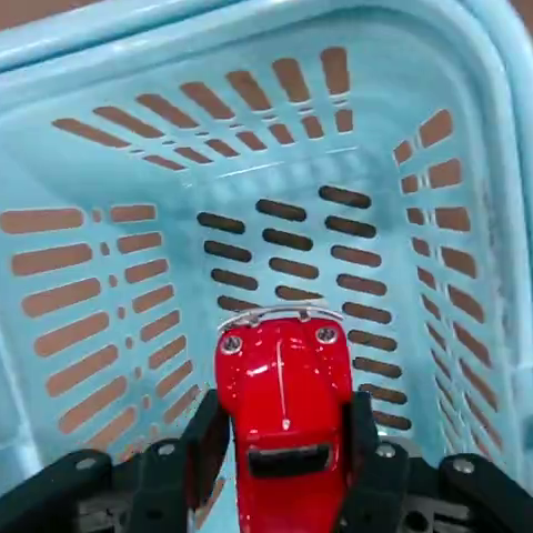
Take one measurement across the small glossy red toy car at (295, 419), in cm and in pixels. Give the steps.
Real span ~ 3.3 cm
Opposite edges: (232, 419), (342, 419)
Span in pixels = 342 - 232 = 110 px
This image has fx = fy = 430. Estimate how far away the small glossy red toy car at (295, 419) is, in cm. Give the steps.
Depth = focal length * real span / span in pixels = 430 * 3.3 / 110 = 12.9 cm
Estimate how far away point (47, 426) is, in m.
0.193
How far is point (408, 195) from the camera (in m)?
0.266
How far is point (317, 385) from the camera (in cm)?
13.1
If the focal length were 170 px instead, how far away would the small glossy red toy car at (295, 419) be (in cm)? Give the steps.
Depth = focal length * real span / span in pixels = 170 * 3.3 / 110 = 5.1 cm
